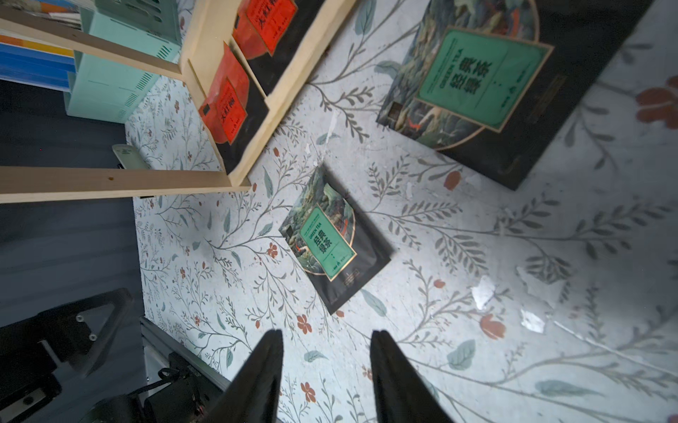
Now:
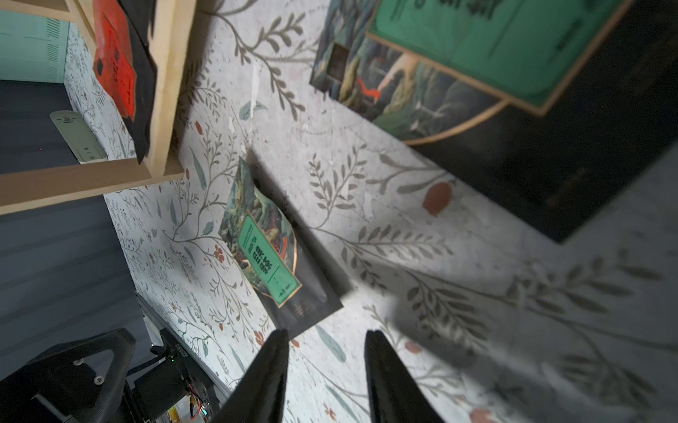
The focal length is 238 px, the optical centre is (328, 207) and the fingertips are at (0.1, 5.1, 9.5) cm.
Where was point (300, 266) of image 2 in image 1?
[356, 240]
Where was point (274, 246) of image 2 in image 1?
[336, 227]
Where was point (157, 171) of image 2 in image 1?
[238, 181]
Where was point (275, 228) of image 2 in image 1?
[339, 213]
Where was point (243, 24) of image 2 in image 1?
[329, 89]
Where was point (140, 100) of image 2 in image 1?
[244, 130]
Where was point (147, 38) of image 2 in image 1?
[263, 94]
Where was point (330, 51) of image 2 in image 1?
[390, 105]
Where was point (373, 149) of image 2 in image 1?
[413, 156]
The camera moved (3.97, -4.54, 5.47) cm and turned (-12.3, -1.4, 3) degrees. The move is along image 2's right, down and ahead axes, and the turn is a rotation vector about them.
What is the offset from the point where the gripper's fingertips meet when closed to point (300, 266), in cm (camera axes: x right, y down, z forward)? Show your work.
Same point in image 1: (356, 240)
Lens distortion: small
With the camera's turn undone = (356, 240) rotated by (12.3, 1.4, -3) degrees = (362, 187)
Shift in y = 187 - 266 = -79 px
Pixels from centre = 187 - 207 = -20 px
Depth = (focal length · move down - pixels from centre · move ahead) / shift = (238 · (-4.54) - (-20) · 5.47) / (-79) = (-1080.52 - (-109.4)) / (-79) = -971.12 / (-79) = 12.3 cm
Right of the camera ≈ -1.4 cm
Down from the camera ≈ 2.8 cm
From the fingertips = (right, down, depth) - fingertips = (-1.4, 2.8, 12.3) - (0.1, 5.1, 9.5) = (-1.5, -2.3, 2.8) cm
Is that point where the fingertips would close? no
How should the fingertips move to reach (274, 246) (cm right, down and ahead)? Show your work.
Same point in image 1: (336, 227)
Lens distortion: small
With the camera's turn undone = (336, 227) rotated by (12.3, 1.4, -3) degrees = (342, 175)
Shift in y = 175 - 246 = -71 px
Pixels from centre = 175 - 207 = -32 px
Depth = (focal length · move down - pixels from centre · move ahead) / shift = (238 · (-4.54) - (-32) · 5.47) / (-71) = (-1080.52 - (-175.04)) / (-71) = -905.48 / (-71) = 12.8 cm
Right of the camera ≈ -2.9 cm
Down from the camera ≈ 1.9 cm
From the fingertips = (right, down, depth) - fingertips = (-2.9, 1.9, 12.8) - (0.1, 5.1, 9.5) = (-3.0, -3.2, 3.3) cm
Is that point where the fingertips would close? no
